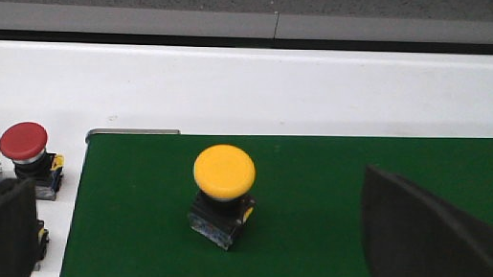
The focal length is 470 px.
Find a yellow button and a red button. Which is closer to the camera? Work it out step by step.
Yellow button: at (223, 171), depth ≈ 28.8 cm
Red button: at (23, 140), depth ≈ 38.4 cm
Comparison: 28.8 < 38.4
Answer: yellow button
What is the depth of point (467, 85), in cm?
53.3
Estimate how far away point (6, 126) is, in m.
0.486
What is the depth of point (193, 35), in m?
0.576
